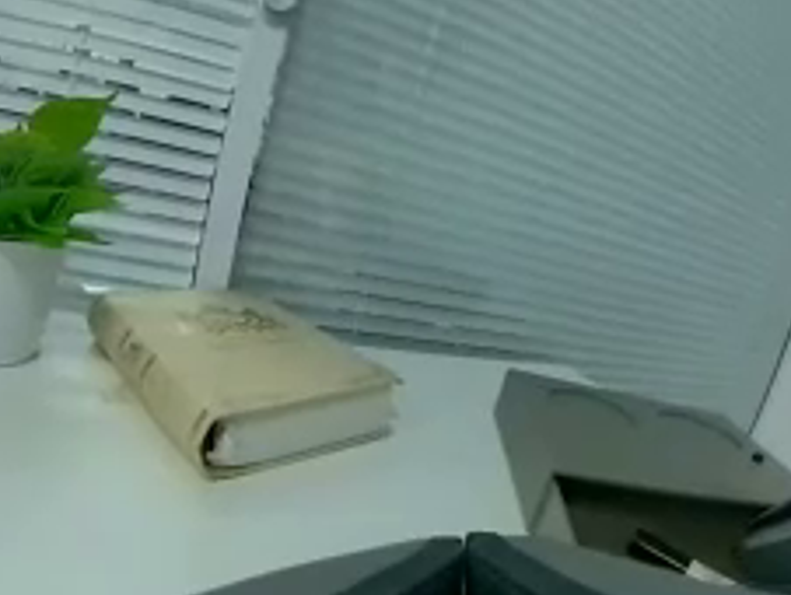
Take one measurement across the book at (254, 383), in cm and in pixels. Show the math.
True size: about 18.3 cm
Edges: (127, 383), (397, 383)
Size in the image = 397 - 127 = 270 px
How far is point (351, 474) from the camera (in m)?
0.33
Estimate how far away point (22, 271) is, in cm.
28.2
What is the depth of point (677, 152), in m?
0.72
